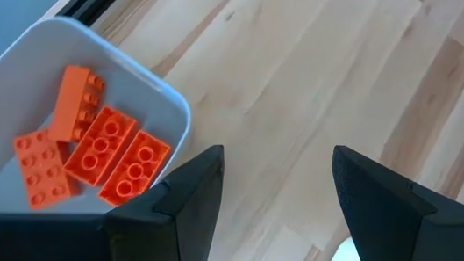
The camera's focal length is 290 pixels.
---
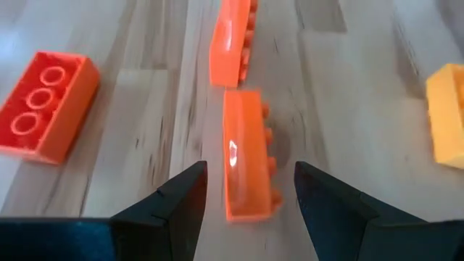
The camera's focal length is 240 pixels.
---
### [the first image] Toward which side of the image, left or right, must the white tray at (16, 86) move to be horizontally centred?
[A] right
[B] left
A

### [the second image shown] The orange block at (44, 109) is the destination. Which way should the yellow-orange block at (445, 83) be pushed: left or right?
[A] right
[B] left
B

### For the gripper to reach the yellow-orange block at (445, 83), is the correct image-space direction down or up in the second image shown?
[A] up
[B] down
A

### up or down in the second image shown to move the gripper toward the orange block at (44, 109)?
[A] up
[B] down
A

